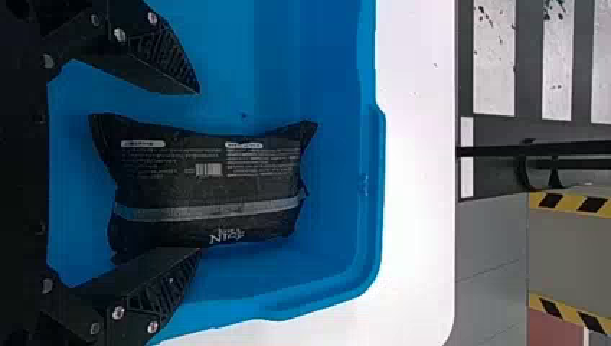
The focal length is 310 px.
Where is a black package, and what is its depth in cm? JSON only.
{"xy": [211, 189], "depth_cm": 18.3}
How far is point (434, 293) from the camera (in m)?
0.34
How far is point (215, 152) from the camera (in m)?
0.18
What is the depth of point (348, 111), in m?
0.21
